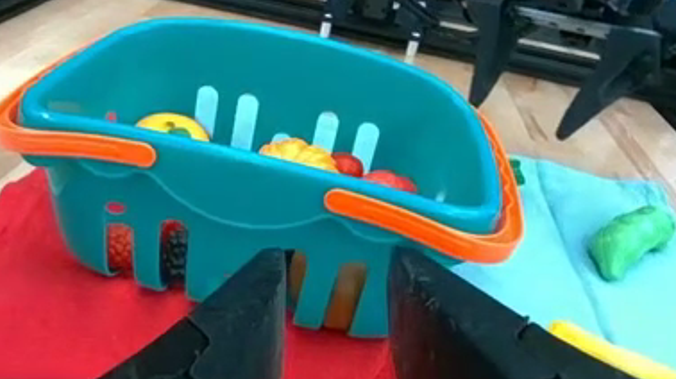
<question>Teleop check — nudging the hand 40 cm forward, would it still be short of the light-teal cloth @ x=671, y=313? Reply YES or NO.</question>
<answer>NO</answer>
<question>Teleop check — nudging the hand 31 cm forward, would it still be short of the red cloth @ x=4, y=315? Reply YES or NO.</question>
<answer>NO</answer>
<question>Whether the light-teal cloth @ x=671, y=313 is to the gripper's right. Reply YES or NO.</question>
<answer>YES</answer>
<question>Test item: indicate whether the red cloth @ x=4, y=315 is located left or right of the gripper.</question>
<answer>left</answer>
